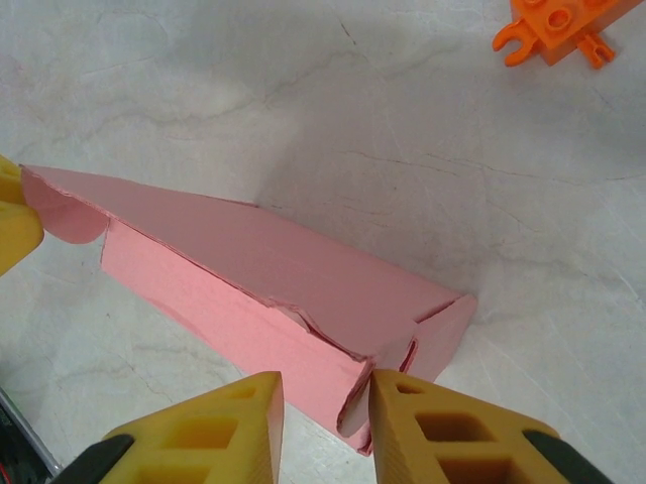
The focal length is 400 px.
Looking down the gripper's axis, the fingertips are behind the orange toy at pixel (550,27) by 0.12 metres.
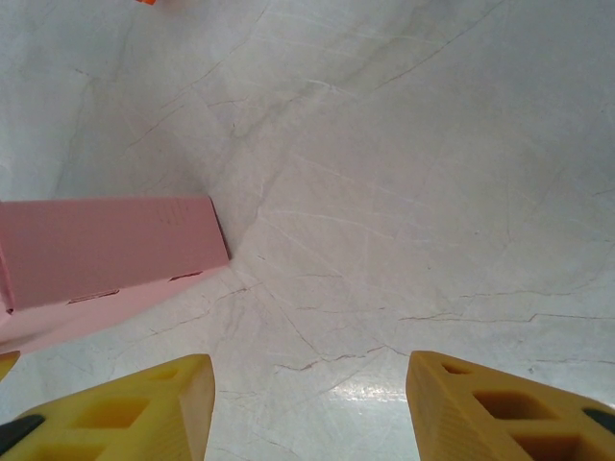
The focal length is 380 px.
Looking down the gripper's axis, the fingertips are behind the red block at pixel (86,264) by 0.06 metres.
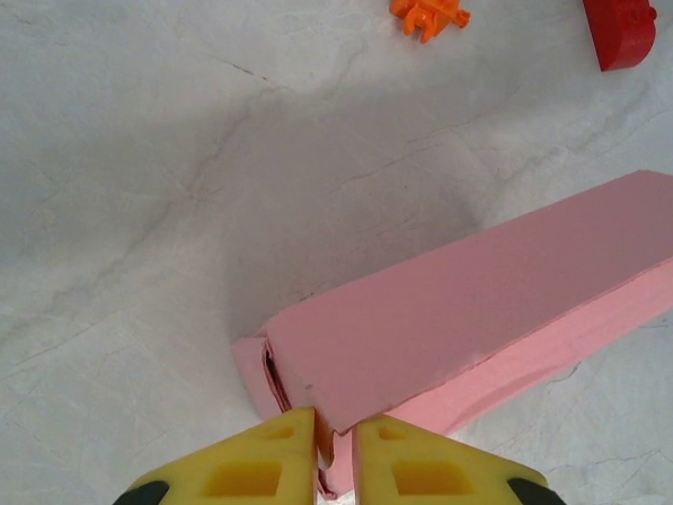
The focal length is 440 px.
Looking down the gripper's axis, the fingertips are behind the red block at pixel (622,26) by 0.24 metres.
